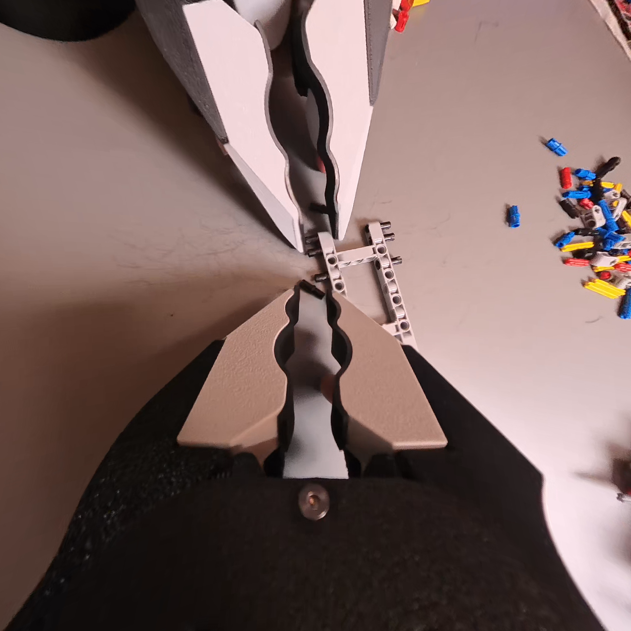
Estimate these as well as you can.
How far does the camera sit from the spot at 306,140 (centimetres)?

Close to 18 cm.

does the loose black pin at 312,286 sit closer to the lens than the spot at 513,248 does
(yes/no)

Yes.

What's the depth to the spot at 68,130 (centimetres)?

Approximately 16 cm.

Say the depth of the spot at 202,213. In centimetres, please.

Around 16 cm.

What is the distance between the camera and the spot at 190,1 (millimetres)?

Approximately 91 mm.

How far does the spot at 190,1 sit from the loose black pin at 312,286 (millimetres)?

My estimate is 120 mm.

